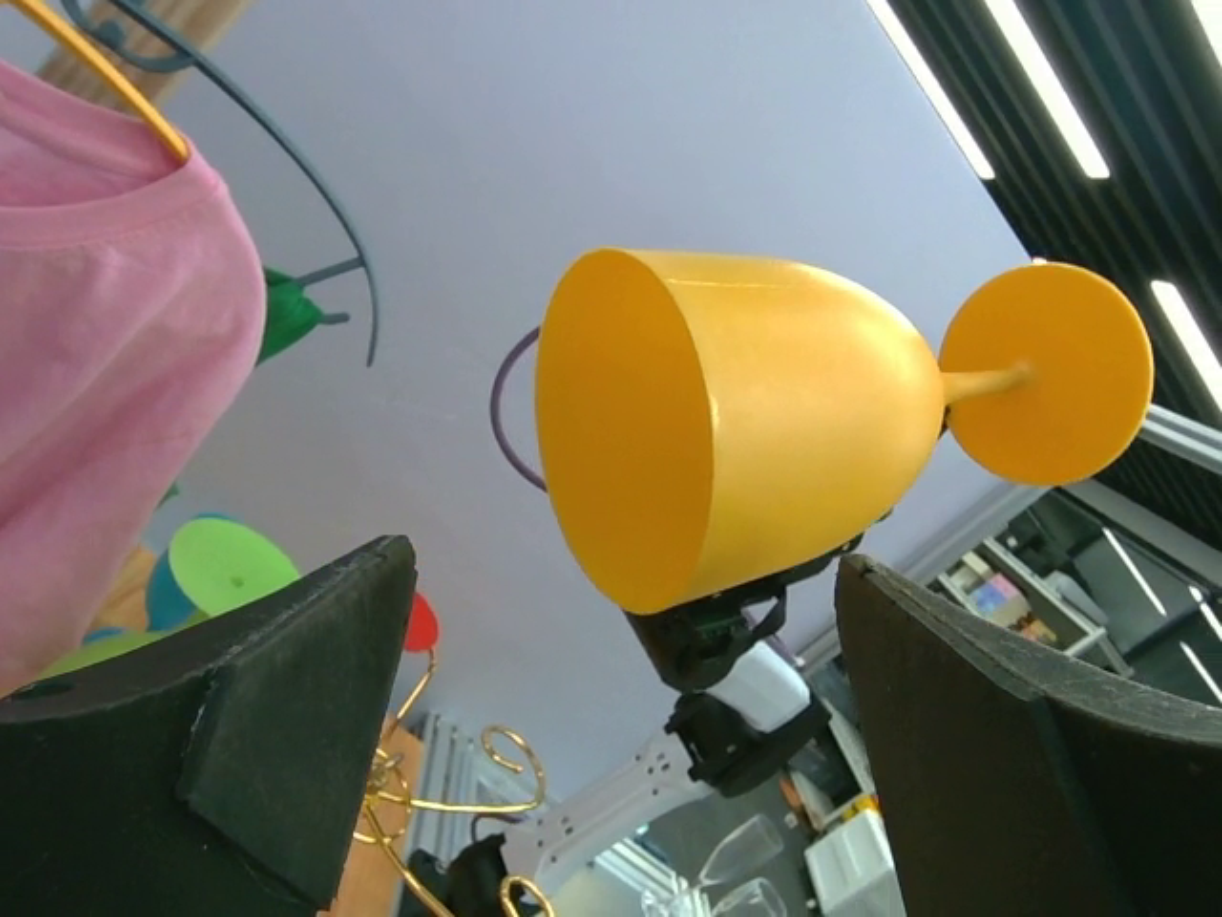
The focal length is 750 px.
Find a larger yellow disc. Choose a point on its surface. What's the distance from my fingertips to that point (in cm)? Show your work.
Where the fingertips would meet: pixel (619, 558), depth ~ 14.9 cm
Larger yellow disc: pixel (1051, 319), depth ~ 24.0 cm
Forward = object depth - fingertip depth = 24.0 - 14.9 = 9.1 cm
Right of the fingertips ~ 14.0 cm
Down from the fingertips ~ -6.6 cm
Total distance = sqrt(forward**2 + right**2 + down**2) = sqrt(9.1**2 + 14.0**2 + (-6.6)**2) = 18.0 cm
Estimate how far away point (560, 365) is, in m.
0.179
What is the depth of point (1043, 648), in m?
0.094
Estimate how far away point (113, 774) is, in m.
0.064
